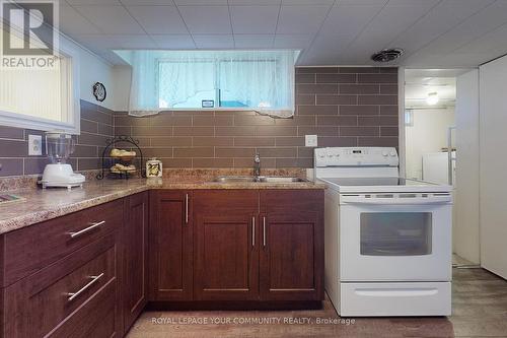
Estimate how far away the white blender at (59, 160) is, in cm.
170.5
